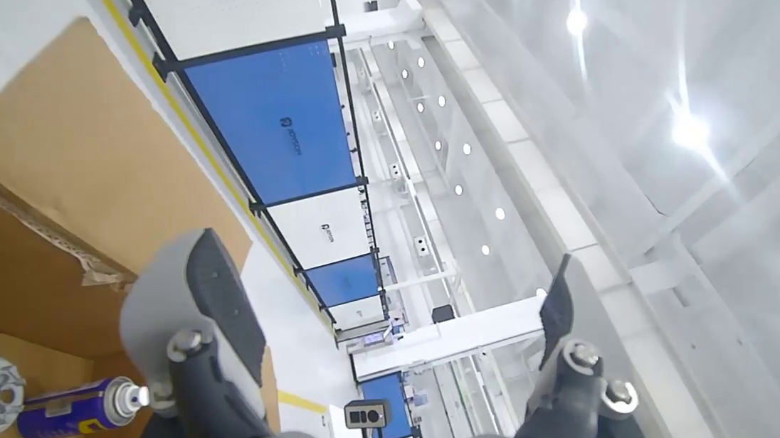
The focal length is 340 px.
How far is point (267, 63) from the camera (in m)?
2.128
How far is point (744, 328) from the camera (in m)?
3.417
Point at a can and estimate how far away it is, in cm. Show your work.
Position in the image: (67, 414)
Edges: (78, 387), (87, 434)
Size in the image = sqrt((87 - 78)**2 + (434 - 387)**2) = 48 px
Real size ~ 4.1 cm
Depth = focal length * real size / size in the image = 340 * 4.1 / 48 = 29.0 cm
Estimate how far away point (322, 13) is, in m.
1.992
